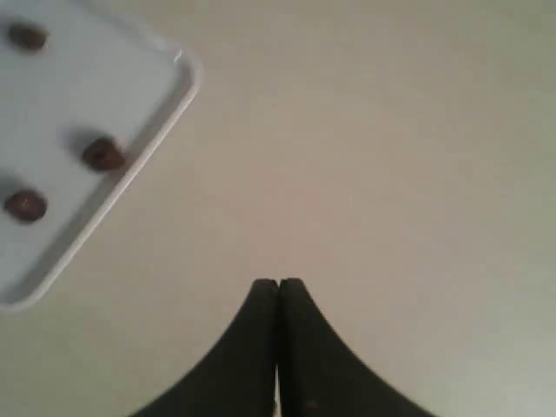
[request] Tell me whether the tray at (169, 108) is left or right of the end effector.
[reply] Left, as far as I can tell.
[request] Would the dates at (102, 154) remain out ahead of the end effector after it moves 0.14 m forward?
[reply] yes
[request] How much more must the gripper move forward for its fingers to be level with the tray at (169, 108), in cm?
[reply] Something like 25.4 cm.
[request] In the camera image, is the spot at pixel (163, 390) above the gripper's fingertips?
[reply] No.
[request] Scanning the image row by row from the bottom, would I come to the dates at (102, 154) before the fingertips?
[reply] No.
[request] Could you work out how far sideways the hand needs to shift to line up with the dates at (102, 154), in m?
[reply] From here, 0.128 m to the left.
